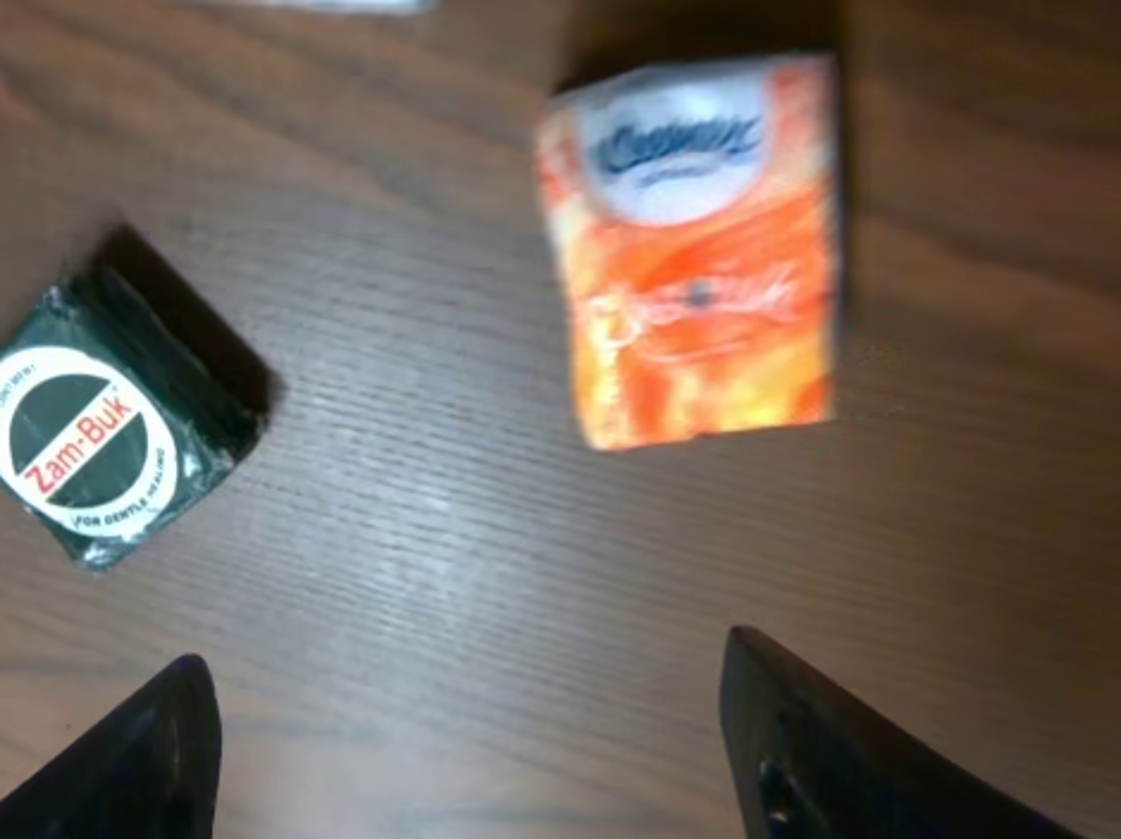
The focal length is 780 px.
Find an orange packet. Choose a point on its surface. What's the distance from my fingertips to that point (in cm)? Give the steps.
Where the fingertips would meet: at (446, 709), depth ≈ 9.5 cm
Orange packet: at (685, 151), depth ≈ 14.3 cm
Forward = object depth − fingertip depth = 14.3 − 9.5 = 4.8 cm
Right of the fingertips ≈ 4.4 cm
Down from the fingertips ≈ -8.6 cm
Total distance = √(forward² + right² + down²) = √(4.8² + 4.4² + (-8.6)²) = 10.8 cm
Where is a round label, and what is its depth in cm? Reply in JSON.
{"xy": [65, 413], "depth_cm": 19.8}
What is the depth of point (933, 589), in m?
0.208
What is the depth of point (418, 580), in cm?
23.4
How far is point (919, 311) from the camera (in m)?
0.176
